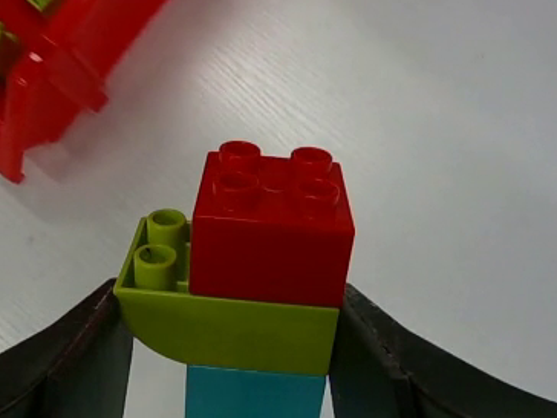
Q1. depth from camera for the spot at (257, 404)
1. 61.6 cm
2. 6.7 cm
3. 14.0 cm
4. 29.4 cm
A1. 3. 14.0 cm

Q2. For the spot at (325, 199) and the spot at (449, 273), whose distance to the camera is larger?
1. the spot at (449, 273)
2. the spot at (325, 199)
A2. 1. the spot at (449, 273)

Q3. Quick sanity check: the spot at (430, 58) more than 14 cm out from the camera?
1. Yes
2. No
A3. 1. Yes

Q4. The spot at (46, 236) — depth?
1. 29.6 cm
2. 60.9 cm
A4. 1. 29.6 cm

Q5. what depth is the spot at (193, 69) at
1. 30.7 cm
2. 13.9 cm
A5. 1. 30.7 cm

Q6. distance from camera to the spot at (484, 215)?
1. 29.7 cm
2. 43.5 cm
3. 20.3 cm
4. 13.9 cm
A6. 1. 29.7 cm

